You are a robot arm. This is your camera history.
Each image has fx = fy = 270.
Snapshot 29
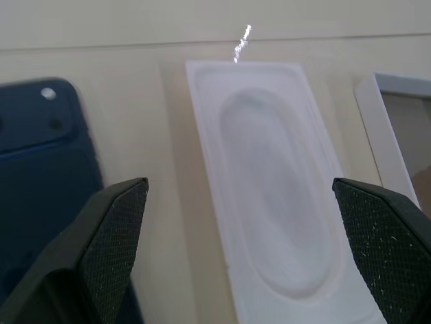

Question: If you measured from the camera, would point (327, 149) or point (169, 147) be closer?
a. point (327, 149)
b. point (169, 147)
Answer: b

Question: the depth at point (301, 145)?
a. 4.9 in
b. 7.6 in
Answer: b

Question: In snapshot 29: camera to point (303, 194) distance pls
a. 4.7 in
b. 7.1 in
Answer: b

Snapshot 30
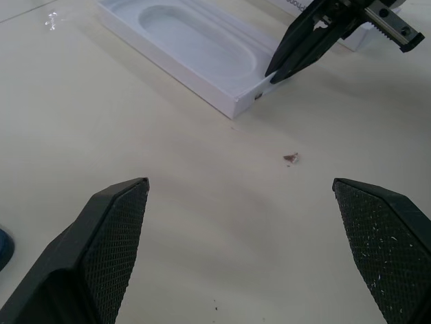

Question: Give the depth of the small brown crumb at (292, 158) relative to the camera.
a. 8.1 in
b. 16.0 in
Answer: a

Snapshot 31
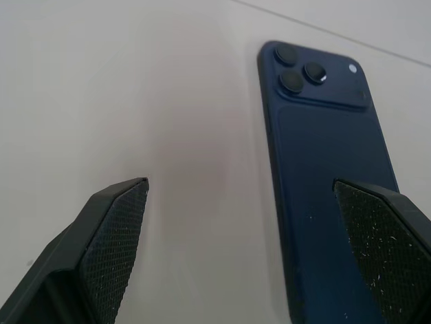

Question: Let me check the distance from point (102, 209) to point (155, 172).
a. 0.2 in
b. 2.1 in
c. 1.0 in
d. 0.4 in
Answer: b

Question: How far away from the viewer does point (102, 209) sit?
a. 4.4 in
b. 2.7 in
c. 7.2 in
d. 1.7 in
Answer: b

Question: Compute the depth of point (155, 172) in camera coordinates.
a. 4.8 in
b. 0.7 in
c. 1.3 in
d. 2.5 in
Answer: a

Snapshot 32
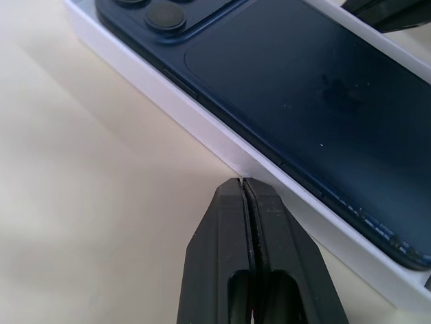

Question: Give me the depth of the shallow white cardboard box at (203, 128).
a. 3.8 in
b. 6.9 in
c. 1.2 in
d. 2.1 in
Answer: a

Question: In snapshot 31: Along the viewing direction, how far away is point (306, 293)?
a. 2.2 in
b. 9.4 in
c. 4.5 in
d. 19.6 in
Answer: c

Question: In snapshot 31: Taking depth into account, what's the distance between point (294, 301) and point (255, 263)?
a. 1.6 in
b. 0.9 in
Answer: b

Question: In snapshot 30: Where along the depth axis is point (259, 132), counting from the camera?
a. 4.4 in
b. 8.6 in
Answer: b

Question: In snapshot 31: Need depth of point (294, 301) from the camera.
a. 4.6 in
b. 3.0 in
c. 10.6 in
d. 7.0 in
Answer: a

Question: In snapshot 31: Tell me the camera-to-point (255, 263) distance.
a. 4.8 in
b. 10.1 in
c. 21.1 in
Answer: a

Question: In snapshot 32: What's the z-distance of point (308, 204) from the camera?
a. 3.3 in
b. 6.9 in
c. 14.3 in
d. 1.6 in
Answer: a

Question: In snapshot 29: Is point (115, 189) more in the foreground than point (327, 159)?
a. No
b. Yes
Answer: b

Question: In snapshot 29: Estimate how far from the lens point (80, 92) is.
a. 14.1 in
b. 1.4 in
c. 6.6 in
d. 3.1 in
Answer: c

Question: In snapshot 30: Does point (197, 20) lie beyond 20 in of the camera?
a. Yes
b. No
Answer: b

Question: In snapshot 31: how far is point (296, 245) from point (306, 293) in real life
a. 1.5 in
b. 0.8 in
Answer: b

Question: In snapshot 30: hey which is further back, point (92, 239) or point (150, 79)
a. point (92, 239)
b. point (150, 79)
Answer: b

